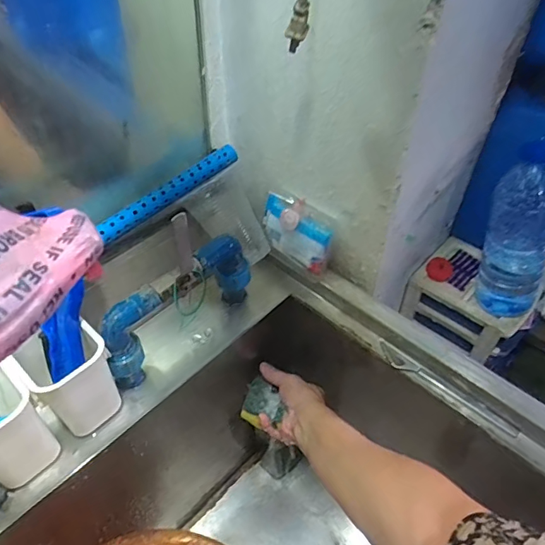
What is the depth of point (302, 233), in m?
0.583
